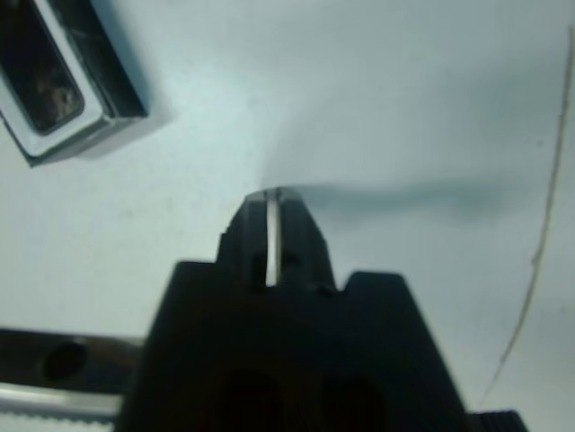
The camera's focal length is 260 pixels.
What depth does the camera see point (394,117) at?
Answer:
Roughly 10.8 cm from the viewpoint.
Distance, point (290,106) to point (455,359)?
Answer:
Looks like 16.0 cm.
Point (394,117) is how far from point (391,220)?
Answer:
They're about 4.4 cm apart.
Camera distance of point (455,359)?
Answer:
Close to 14.5 cm.
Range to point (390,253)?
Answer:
Maybe 12.7 cm.
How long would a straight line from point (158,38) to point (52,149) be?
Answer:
About 6.2 cm apart.
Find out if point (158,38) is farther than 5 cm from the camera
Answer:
Yes.
